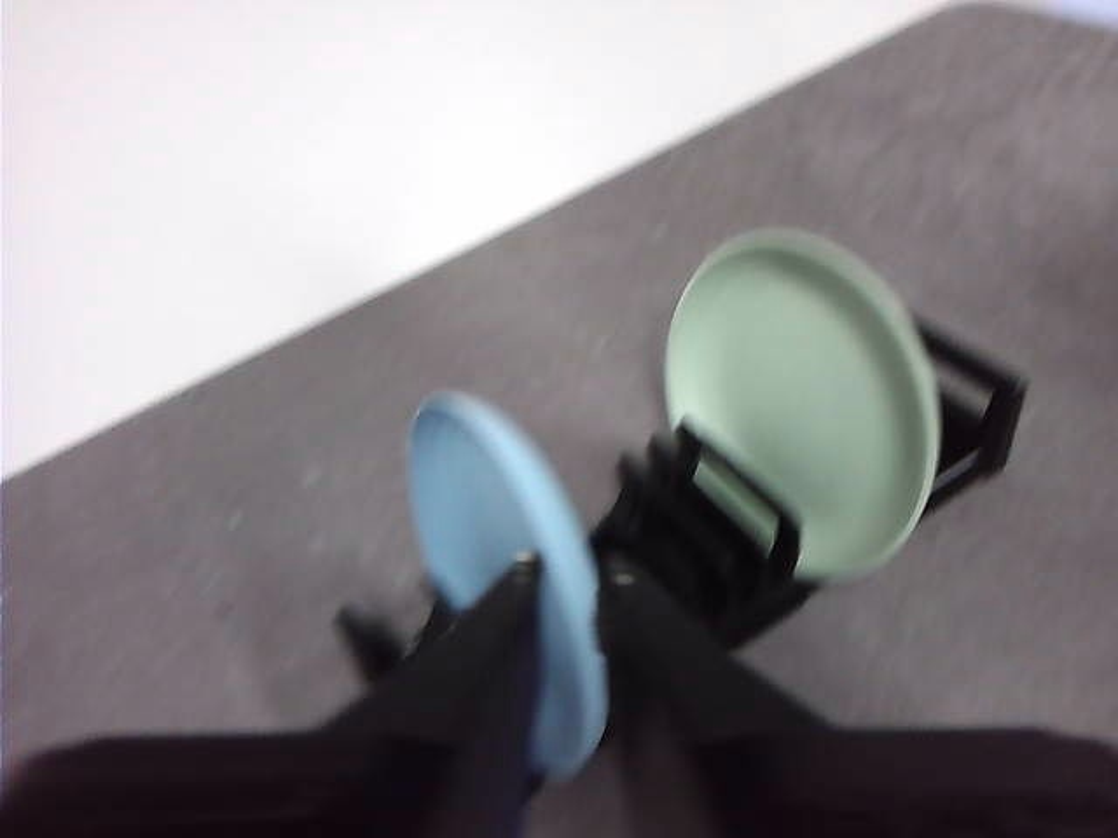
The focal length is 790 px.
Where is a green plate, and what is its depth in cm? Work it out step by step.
Pixel: (797, 365)
Edges: (704, 262), (915, 520)
Apparent size = √((915 − 704)² + (520 − 262)²) = 333 px
Real size ≈ 19.3 cm
Depth = focal length × real size ÷ apparent size = 790 × 19.3 ÷ 333 = 45.8 cm
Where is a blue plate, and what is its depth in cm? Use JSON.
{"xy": [491, 501], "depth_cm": 44.1}
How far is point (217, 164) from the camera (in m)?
0.670
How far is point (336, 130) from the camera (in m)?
0.704
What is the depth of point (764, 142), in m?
0.856
